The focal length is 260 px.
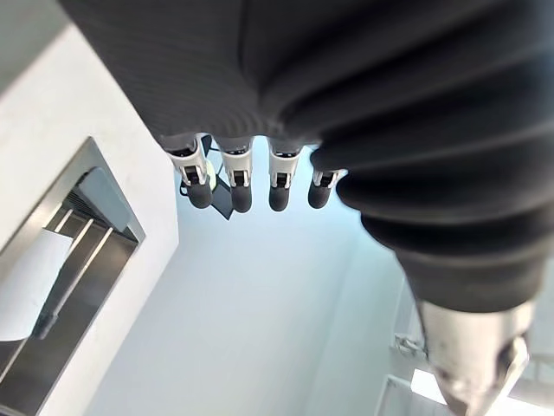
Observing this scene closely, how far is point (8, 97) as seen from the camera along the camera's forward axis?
17.0cm

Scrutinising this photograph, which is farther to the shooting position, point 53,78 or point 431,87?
point 53,78

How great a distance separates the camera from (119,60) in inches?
2.78

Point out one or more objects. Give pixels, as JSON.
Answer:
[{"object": "cup", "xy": [27, 286]}]

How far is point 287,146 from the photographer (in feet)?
0.454

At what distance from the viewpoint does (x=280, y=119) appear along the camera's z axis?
7.7 cm

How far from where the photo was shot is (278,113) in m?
0.074

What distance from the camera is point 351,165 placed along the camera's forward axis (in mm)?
70

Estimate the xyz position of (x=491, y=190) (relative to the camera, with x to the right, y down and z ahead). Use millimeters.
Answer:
(41, -5, 53)

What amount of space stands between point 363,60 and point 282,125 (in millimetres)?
33

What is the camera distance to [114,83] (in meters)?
0.276

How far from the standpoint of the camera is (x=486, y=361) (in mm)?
102

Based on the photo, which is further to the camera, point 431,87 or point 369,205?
point 369,205

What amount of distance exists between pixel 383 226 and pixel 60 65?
0.265 meters

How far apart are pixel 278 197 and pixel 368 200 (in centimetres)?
13.1

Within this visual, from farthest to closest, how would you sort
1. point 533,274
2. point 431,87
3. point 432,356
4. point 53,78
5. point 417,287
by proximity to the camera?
point 53,78, point 432,356, point 417,287, point 533,274, point 431,87

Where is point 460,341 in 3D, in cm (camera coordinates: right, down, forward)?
(6.6, 4.7, 9.9)
